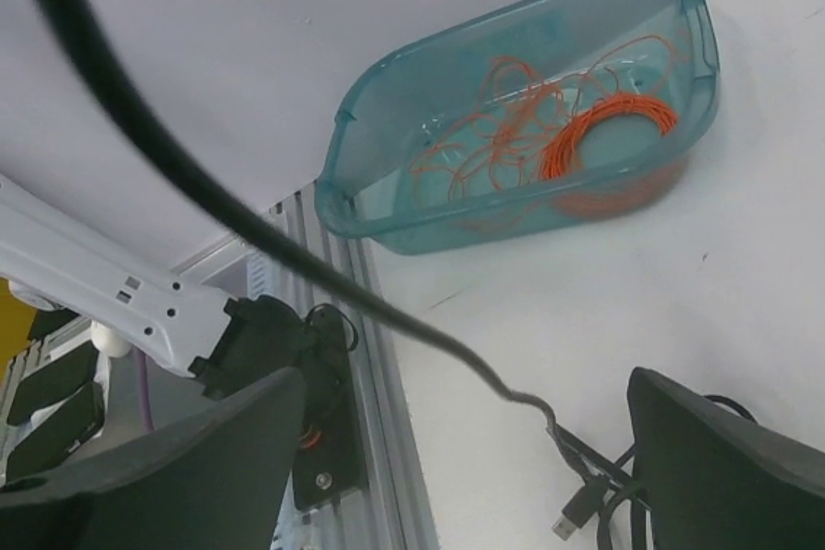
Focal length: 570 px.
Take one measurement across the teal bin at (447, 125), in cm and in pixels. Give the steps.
Actual size ≈ 36.4 cm
Edges: (317, 197), (716, 56)
Apparent size = √((716 − 317)² + (197 − 56)²) = 423 px
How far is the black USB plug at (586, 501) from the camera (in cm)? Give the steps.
Actual size ≈ 4.8 cm
Edges: (555, 533), (605, 484)
Apparent size = √((605 − 555)² + (533 − 484)²) = 70 px
Distance from the camera = focal length × actual size ÷ apparent size = 570 × 4.8 ÷ 70 = 39.1 cm
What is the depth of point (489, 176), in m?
0.57
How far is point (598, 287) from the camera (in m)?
0.46
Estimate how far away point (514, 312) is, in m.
0.49
